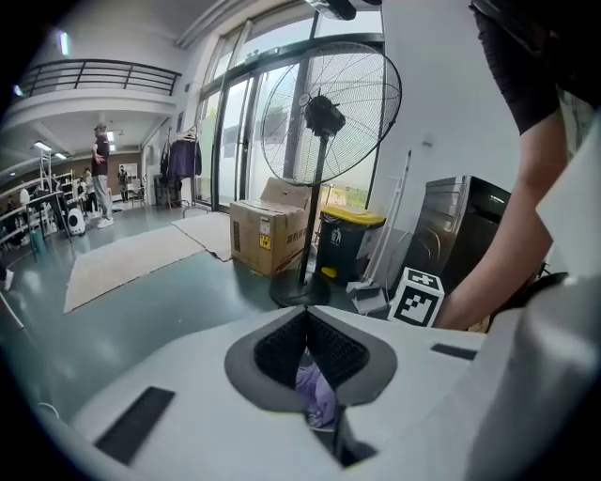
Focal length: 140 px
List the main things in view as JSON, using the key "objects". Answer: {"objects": ["standing fan", "cardboard box", "black bin with a yellow lid", "glass doors", "cube with black and white markers", "person's arm", "purple cloth", "pale floor mats", "clothes on a rack", "person standing"]}
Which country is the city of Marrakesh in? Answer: Morocco
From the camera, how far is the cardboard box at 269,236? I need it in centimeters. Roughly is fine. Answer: That's 87 cm.
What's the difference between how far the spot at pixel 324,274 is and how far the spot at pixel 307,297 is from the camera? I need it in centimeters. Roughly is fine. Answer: The spot at pixel 324,274 is farther by 26 cm.
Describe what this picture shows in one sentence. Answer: A wide-angle view from a gripper holding something purple above a white surface, in a large room with a standing fan, a cardboard box, a bin and tall glass doors.
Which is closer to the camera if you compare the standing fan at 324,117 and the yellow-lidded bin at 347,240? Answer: The standing fan is nearer.
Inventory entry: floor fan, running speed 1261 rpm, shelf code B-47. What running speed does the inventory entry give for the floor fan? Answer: The running speed given is 1261 rpm.
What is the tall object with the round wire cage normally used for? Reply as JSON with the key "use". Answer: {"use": "moving air to cool people or a room"}
